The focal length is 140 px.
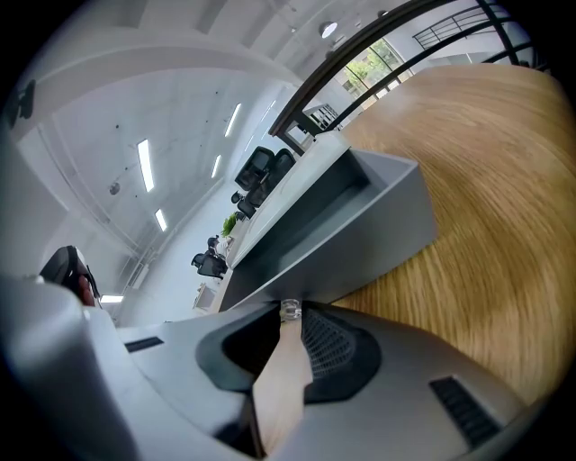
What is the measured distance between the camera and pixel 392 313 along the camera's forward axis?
0.242 feet

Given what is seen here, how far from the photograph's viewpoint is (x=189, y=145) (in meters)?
3.355

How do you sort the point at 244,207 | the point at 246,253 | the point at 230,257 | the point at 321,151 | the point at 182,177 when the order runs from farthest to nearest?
1. the point at 182,177
2. the point at 244,207
3. the point at 230,257
4. the point at 246,253
5. the point at 321,151

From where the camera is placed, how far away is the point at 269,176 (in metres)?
0.929

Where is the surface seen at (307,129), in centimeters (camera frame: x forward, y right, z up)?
(61.9, 9.0, 55.3)

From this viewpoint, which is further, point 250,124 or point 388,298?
point 250,124

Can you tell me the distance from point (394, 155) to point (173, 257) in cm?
571.3

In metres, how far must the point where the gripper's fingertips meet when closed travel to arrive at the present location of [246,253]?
0.104

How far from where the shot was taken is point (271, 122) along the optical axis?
415.4 cm

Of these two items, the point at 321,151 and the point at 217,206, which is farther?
the point at 217,206

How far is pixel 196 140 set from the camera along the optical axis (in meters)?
3.530

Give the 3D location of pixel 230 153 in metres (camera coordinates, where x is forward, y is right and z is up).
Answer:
(5.053, -2.545, 3.395)

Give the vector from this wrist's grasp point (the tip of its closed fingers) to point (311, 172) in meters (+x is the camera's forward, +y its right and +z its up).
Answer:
(0.023, 0.029, 0.114)

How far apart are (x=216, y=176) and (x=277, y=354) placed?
6.847m

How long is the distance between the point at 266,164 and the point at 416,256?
0.985 m

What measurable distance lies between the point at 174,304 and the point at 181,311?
0.320 m

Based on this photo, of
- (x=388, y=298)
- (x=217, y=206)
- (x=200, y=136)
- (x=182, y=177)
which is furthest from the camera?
(x=217, y=206)

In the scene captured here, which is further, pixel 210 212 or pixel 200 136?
pixel 210 212

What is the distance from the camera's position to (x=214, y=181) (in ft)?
17.952

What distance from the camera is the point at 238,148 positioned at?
4.932 meters

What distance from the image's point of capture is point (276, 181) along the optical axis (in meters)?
0.981

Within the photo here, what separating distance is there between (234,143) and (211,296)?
19.639 feet

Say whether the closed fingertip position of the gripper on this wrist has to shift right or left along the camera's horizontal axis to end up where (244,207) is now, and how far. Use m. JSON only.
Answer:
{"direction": "left", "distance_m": 0.852}

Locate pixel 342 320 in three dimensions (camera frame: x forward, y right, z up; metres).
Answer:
(0.065, 0.029, -0.049)

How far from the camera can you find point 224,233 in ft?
2.166

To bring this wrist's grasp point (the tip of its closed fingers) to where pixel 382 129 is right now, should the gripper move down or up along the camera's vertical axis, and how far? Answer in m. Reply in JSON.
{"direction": "up", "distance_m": 0.262}

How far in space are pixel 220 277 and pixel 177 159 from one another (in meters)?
4.057
